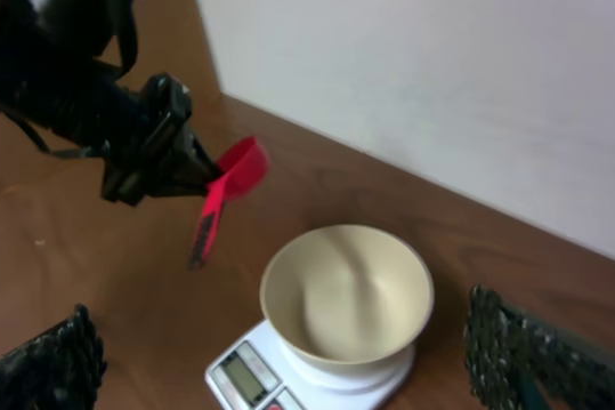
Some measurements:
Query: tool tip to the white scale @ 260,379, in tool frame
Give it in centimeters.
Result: left 1.3 centimetres, then down 26.8 centimetres, then forward 21.1 centimetres
